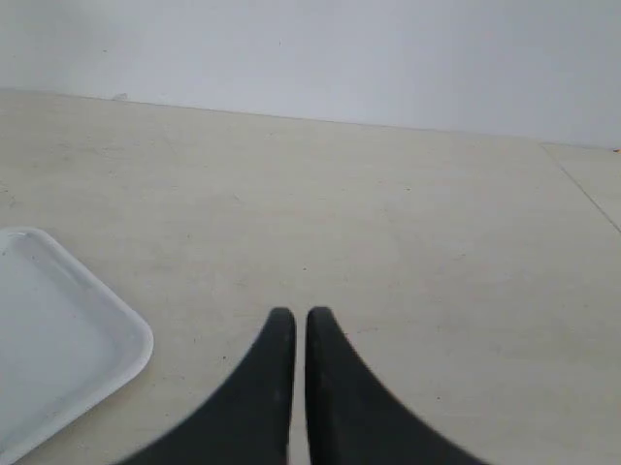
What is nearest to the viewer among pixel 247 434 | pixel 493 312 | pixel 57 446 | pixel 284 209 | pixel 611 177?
pixel 247 434

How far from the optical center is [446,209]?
0.520 meters

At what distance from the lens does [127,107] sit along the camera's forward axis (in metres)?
0.655

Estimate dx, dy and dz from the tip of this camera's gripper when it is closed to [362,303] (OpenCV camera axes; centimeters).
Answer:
(4.3, 4.2, 26.6)

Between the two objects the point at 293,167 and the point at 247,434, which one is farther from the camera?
the point at 293,167

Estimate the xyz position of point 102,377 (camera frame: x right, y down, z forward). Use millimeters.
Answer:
(-132, 105, 307)

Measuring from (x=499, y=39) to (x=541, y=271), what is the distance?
325mm

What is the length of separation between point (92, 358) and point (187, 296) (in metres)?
0.080

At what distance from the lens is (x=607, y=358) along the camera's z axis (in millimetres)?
366

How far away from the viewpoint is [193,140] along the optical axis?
0.591 metres

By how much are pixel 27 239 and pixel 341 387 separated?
1.326ft

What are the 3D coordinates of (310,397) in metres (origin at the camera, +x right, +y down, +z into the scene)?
(0.000, 0.039, 0.102)

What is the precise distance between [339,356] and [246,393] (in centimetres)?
2.1

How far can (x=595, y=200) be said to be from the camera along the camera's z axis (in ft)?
1.883

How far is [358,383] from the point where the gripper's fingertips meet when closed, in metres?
0.040

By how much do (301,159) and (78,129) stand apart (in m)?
0.272

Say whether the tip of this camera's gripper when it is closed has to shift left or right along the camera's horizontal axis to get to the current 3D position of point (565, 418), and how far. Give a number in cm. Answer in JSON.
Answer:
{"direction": "right", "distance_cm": 16.9}

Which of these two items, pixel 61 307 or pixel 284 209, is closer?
pixel 61 307

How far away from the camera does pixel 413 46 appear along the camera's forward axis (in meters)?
0.624

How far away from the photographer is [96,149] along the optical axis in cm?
54.8

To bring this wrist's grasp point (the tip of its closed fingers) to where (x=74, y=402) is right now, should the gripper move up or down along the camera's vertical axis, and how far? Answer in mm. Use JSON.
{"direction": "down", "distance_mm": 83}

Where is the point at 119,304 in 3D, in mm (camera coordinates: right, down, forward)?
(-140, 68, 356)

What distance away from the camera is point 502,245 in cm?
47.4

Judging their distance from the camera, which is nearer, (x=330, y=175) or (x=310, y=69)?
(x=330, y=175)

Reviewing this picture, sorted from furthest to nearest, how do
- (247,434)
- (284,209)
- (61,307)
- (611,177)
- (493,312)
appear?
(611,177), (284,209), (493,312), (61,307), (247,434)

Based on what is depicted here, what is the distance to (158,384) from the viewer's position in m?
0.307

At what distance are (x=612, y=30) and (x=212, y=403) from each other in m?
0.714
